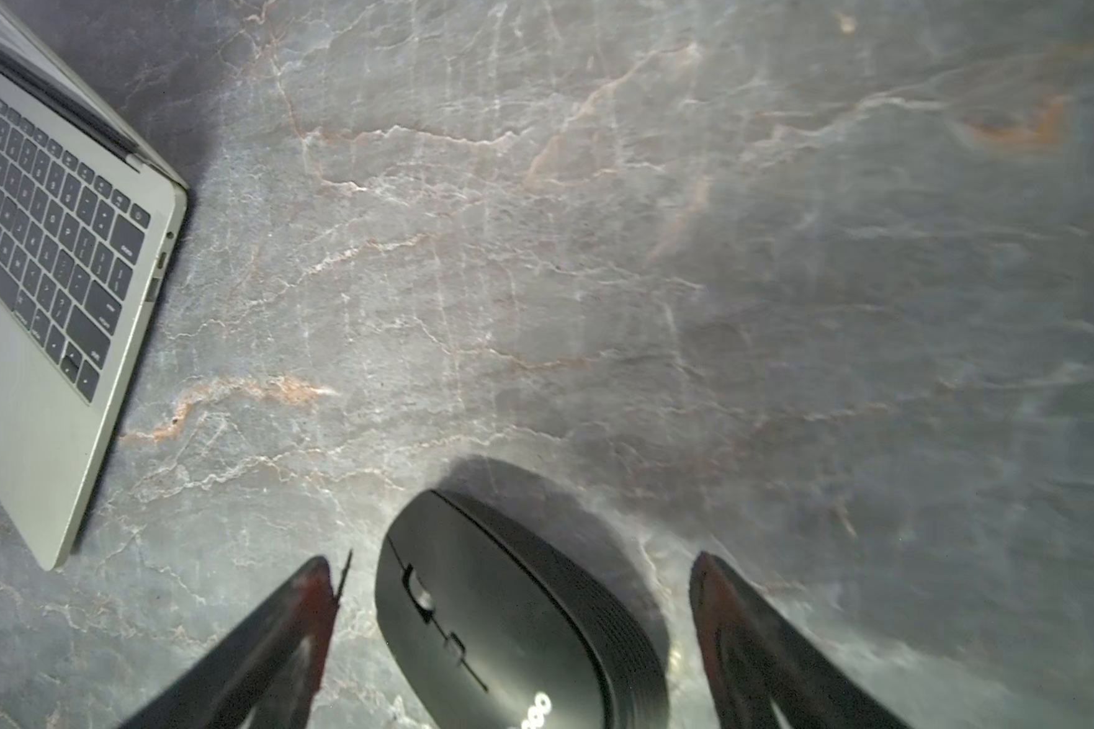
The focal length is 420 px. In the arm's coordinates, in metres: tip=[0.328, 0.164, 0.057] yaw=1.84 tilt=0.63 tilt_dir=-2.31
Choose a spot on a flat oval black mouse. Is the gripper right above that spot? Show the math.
Flat oval black mouse: pixel (511, 634)
Where the gripper would land: (560, 522)
Offset right in the picture ≈ -0.008 m
Offset up in the picture ≈ -0.021 m
Picture right, in the arm's axes = (cos(yaw), sin(yaw)) = (cos(1.84), sin(1.84)) = (-0.266, 0.964)
Picture up, in the arm's axes = (-sin(yaw), cos(yaw)) = (-0.964, -0.266)
Move = offset right × picture right + offset up × picture up = -0.008 × (-0.266, 0.964) + (-0.021) × (-0.964, -0.266) = (0.022, -0.002) m
Goal = tip + move = (0.328, 0.164) + (0.022, -0.002) = (0.350, 0.162) m
Distance to move = √(0.022² + (-0.002)²) = 0.022 m
Lined up (within 0.02 m)? 0.022 ≥ 0.02, so no
